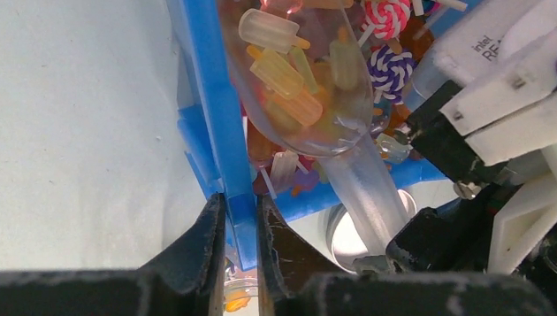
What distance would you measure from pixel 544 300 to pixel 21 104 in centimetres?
23.2

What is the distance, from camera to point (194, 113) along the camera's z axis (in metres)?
0.212

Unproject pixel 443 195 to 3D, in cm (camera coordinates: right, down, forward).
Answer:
(15.2, 3.5, 36.5)

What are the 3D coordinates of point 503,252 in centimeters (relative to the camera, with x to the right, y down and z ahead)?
(6.4, 2.7, 11.3)

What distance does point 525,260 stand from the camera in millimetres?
120

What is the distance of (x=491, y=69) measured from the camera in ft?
0.278

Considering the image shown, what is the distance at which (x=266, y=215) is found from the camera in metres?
0.124

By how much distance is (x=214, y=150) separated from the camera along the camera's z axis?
0.425 feet

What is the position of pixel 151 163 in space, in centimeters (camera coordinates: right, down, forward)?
(-8.2, 0.3, 23.8)

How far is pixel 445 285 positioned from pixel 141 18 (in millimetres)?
210

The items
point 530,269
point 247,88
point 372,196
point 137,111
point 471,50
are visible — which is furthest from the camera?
point 137,111

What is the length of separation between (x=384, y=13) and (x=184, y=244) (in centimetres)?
14.3

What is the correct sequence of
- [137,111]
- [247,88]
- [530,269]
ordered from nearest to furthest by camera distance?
[530,269]
[247,88]
[137,111]

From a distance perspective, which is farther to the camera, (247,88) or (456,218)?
(247,88)

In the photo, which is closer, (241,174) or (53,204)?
(241,174)

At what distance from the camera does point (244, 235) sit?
0.146m

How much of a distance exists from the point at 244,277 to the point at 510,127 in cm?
25.4

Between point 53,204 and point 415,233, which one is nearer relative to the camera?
point 415,233

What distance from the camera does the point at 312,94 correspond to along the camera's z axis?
0.170 metres

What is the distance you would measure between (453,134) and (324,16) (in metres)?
0.097

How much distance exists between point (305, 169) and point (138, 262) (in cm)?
16.8

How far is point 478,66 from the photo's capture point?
93 mm

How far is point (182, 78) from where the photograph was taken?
0.225m
